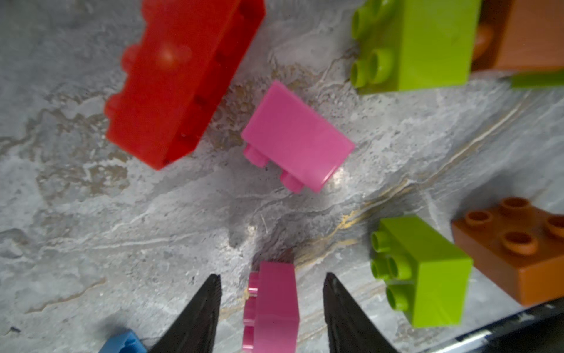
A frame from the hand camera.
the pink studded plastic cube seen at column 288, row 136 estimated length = 3.1 cm.
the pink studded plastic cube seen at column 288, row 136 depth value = 6.2 cm.
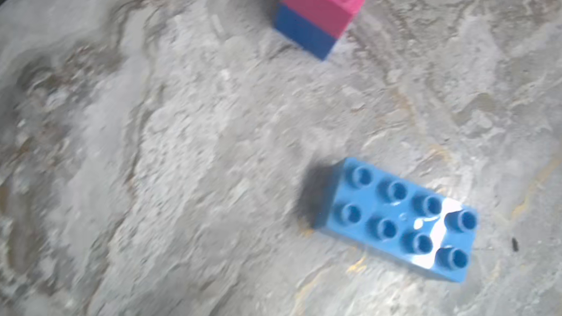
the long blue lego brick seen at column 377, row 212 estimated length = 6.5 cm.
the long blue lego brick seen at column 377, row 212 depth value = 15.3 cm.
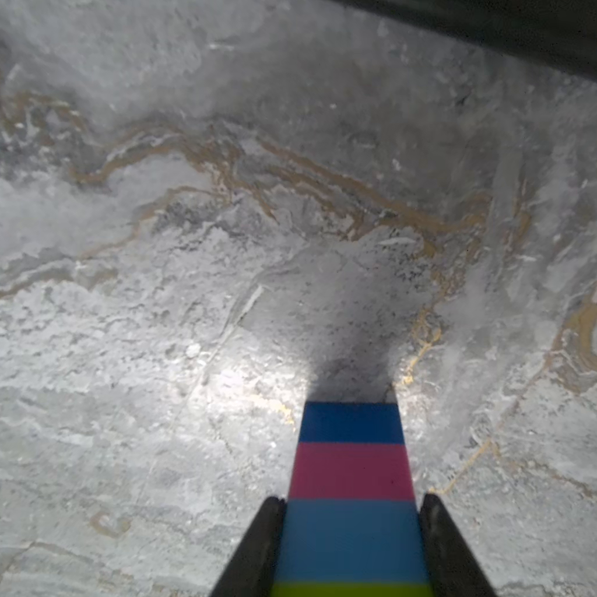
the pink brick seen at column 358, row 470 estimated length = 2.8 cm.
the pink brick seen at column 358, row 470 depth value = 9.4 cm.
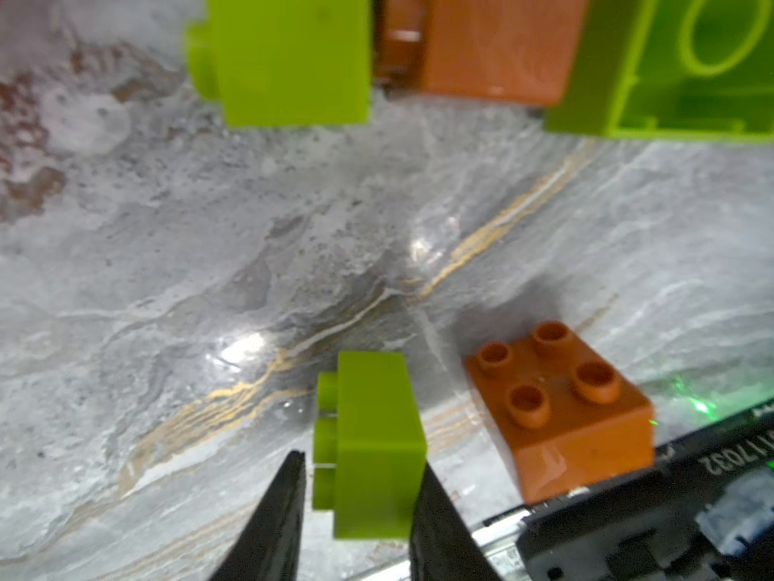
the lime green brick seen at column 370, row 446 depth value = 7.1 cm.
